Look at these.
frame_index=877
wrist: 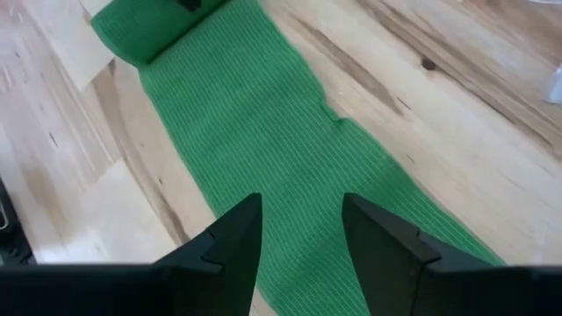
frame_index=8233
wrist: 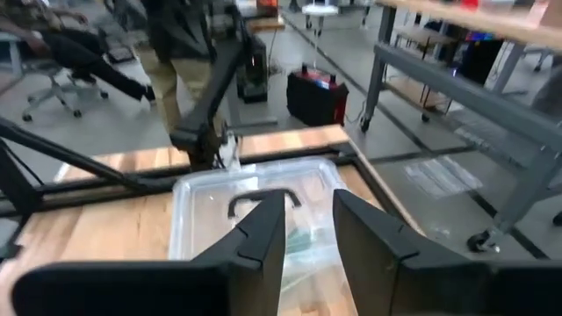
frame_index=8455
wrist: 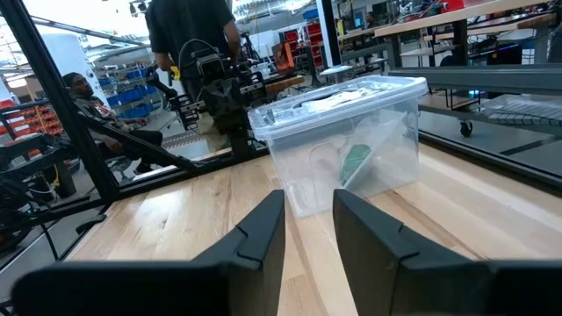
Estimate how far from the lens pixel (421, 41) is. Maybe 2086 mm.
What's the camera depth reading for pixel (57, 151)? I'd estimate 680 mm.
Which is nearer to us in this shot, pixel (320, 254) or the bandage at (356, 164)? Pixel (320, 254) sits closer.
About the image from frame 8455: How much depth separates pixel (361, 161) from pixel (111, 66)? Pixel (111, 66) sits 4284 mm further back.
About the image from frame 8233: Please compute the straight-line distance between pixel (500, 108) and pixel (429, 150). About 954 mm apart.
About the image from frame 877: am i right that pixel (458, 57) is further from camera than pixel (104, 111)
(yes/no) no
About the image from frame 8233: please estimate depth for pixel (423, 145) 2188 mm, roughly.
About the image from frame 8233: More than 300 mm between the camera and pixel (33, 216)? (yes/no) yes
